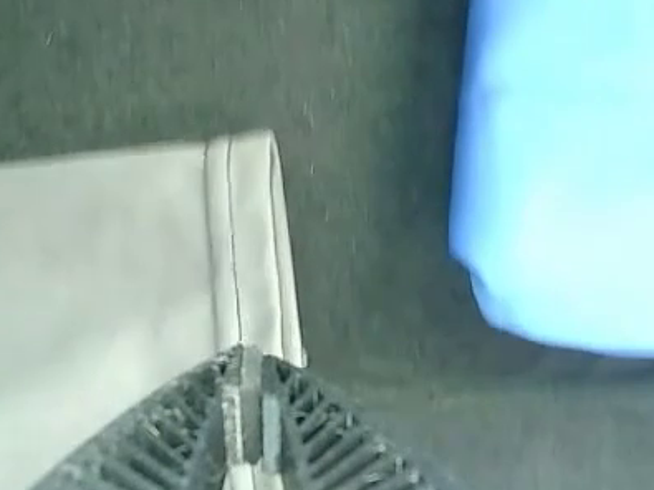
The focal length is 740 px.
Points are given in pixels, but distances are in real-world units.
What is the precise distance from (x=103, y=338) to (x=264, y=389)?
0.117 metres

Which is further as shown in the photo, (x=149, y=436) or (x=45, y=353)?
(x=45, y=353)

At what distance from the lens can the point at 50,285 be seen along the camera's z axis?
8.80 inches

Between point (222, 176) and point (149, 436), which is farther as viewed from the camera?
point (222, 176)

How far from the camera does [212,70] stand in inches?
8.80

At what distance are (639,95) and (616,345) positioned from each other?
0.057m

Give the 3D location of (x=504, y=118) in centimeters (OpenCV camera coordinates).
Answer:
(4.1, -2.9, 17.6)

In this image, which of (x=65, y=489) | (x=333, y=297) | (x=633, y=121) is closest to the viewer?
(x=65, y=489)

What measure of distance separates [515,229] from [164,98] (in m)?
0.112

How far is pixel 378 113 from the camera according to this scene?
22.4cm

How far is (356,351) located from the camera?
8.98 inches

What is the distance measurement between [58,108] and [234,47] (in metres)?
0.056

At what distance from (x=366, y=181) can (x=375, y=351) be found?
5.2 centimetres

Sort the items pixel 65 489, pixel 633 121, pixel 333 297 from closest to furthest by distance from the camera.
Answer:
pixel 65 489
pixel 633 121
pixel 333 297

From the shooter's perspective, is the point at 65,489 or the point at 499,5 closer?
the point at 65,489

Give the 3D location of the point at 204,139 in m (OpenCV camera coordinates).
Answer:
(-0.037, -0.032, 0.225)

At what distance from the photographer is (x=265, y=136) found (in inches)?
8.74

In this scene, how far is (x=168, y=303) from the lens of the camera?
0.732 feet

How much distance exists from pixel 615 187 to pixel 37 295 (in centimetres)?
16.4

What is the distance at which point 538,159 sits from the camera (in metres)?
0.173

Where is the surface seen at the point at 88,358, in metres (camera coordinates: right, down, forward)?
(-0.072, 0.034, 0.223)

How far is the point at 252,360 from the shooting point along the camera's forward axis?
0.434 feet

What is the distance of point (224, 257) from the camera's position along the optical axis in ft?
0.724
